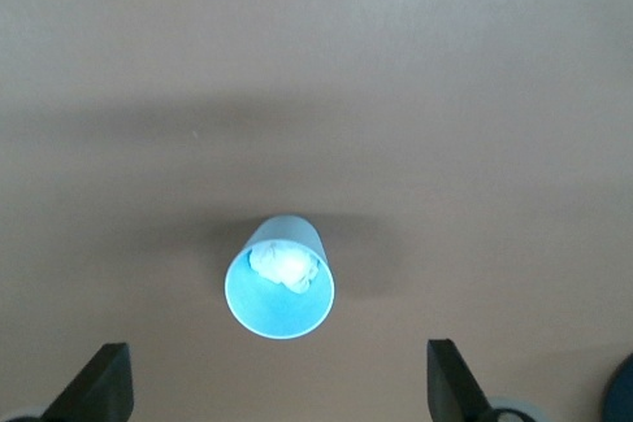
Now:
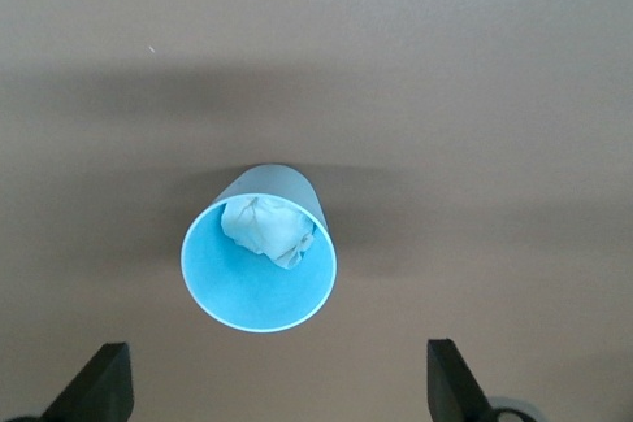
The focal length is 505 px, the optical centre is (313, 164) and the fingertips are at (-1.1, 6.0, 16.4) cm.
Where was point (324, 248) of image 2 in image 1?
[325, 277]
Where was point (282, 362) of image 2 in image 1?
[294, 363]
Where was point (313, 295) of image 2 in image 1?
[318, 312]
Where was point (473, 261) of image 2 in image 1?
[445, 281]
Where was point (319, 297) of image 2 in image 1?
[321, 314]
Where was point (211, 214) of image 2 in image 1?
[243, 255]
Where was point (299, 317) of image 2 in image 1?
[307, 328]
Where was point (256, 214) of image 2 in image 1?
[275, 254]
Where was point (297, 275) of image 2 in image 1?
[306, 298]
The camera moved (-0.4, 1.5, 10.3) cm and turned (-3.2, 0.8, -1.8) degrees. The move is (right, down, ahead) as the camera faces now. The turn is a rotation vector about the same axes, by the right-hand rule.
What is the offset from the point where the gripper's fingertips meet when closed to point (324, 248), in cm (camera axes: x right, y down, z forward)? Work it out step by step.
In image 1: (325, 277)
Lens distortion: small
Corrected for the turn = (325, 277) rotated by (3.2, -0.8, 1.8) degrees = (315, 248)
Shift in x = 315 − 324 = -9 px, too small to triangulate
Estimated depth ≈ 27.7 cm
Right of the camera = (x − centre x) × depth / focal length = (324 − 313) × 27.7 / 505 = 0.6 cm
Down from the camera = (y − centre y) × depth / focal length = (248 − 164) × 27.7 / 505 = 4.6 cm
From the fingertips = (right, down, depth) − fingertips = (0.6, 4.6, 27.7) − (-1.1, 6.0, 16.4) = (1.7, -1.4, 11.3) cm
Would the fingertips close on that exact spot? no
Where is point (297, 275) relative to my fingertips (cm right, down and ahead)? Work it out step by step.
In image 1: (306, 298)
Lens distortion: small
Corrected for the turn = (306, 298) rotated by (3.2, -0.8, 1.8) degrees = (295, 268)
Shift in y = 268 − 275 = -7 px, too small to triangulate
Estimated depth ≈ 29.0 cm
Right of the camera = (x − centre x) × depth / focal length = (297 − 313) × 29.0 / 505 = -0.9 cm
Down from the camera = (y − centre y) × depth / focal length = (275 − 164) × 29.0 / 505 = 6.4 cm
From the fingertips = (right, down, depth) − fingertips = (-0.9, 6.4, 29.0) − (-1.1, 6.0, 16.4) = (0.2, 0.4, 12.6) cm
Would the fingertips close on that exact spot? no
